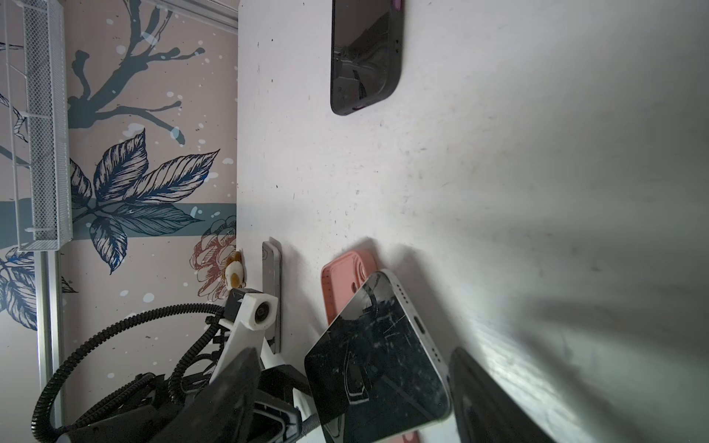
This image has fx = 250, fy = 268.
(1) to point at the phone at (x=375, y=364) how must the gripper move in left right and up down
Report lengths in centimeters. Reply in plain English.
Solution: In its own frame, the gripper should go toward the phone at (x=375, y=364) by 1.4 cm to the right and 4.9 cm down.
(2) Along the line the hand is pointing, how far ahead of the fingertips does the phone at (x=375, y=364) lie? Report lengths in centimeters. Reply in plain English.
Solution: In the gripper's forward direction, the gap from the tips to the phone at (x=375, y=364) measures 3.2 cm.
